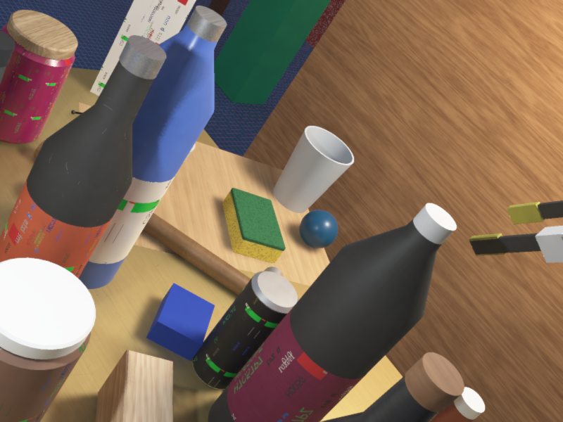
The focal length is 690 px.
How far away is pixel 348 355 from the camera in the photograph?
0.568 meters

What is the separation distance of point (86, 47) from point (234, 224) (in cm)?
200.7

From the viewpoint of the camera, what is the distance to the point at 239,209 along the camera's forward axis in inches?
36.48

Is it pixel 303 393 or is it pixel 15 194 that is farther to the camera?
pixel 15 194

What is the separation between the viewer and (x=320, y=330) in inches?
22.41

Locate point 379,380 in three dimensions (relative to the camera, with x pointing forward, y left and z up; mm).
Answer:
(871, -124, -215)

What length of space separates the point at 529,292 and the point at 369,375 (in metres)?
0.419

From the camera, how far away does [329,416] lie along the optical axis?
2.538ft

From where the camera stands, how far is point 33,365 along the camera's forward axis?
18.01 inches

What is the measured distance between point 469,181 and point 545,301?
0.236 m

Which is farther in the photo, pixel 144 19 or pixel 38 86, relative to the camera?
pixel 144 19

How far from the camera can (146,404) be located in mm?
566

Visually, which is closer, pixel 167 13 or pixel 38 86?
pixel 38 86

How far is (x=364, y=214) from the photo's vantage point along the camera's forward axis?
1.341m

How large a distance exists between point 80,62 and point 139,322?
2.059m

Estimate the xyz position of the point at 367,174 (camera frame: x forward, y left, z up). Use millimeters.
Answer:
(1330, -167, 71)

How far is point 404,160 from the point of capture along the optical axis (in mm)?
1277
